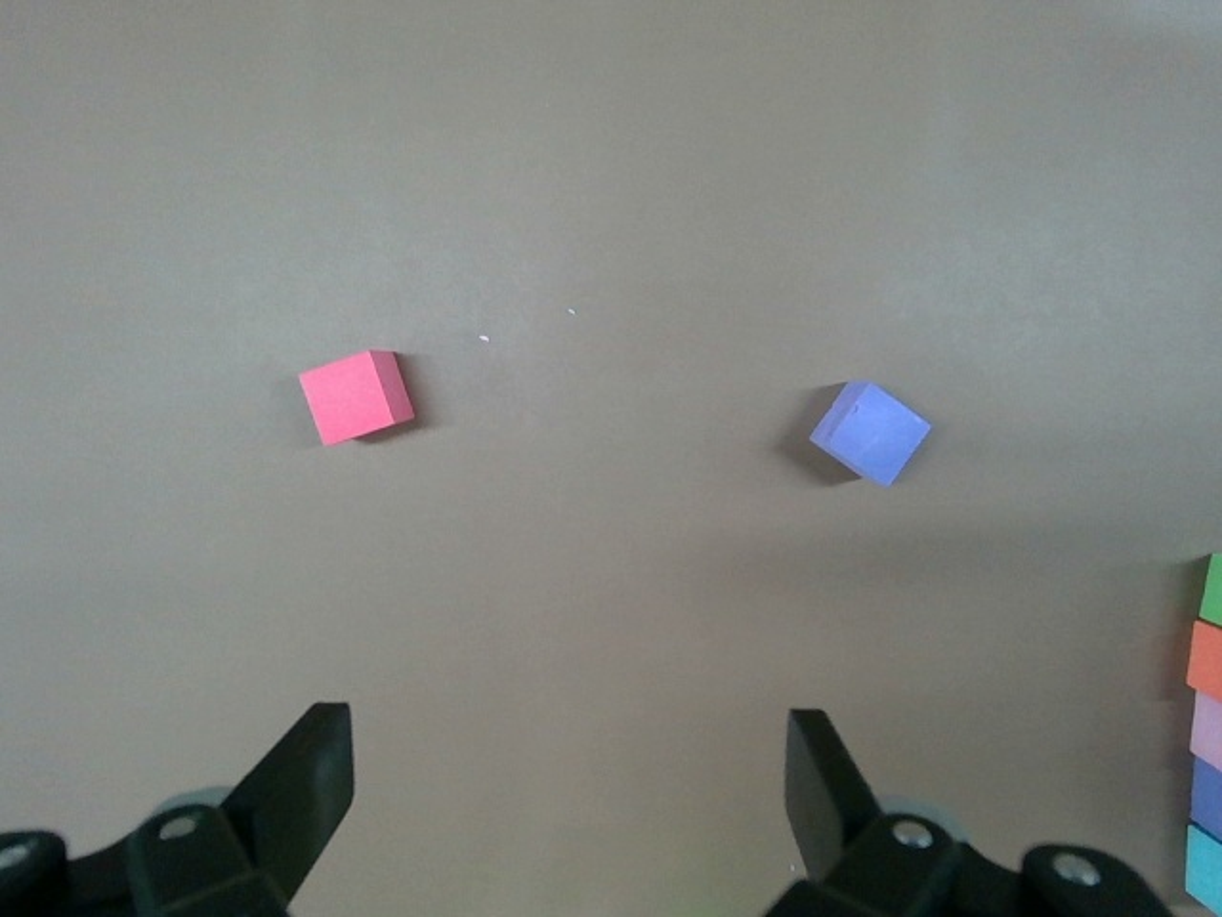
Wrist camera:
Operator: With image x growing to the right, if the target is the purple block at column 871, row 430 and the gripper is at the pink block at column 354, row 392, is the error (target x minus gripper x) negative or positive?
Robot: Positive
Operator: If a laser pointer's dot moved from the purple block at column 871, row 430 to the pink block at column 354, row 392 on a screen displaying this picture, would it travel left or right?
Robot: Left
